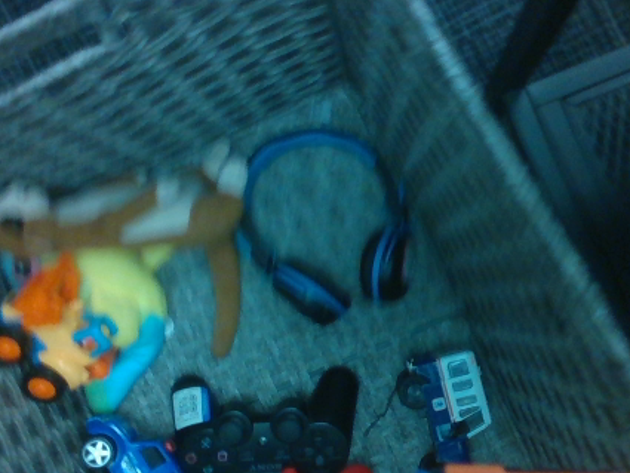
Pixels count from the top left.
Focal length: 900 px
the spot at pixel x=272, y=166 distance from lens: 51.3 cm
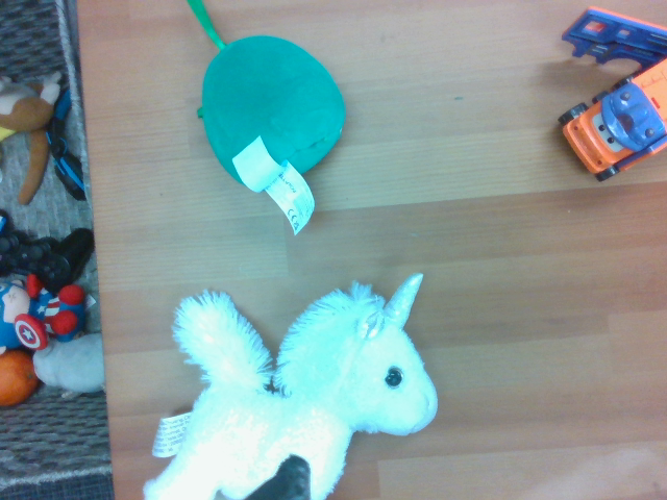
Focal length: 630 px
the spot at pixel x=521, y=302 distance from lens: 49.3 cm
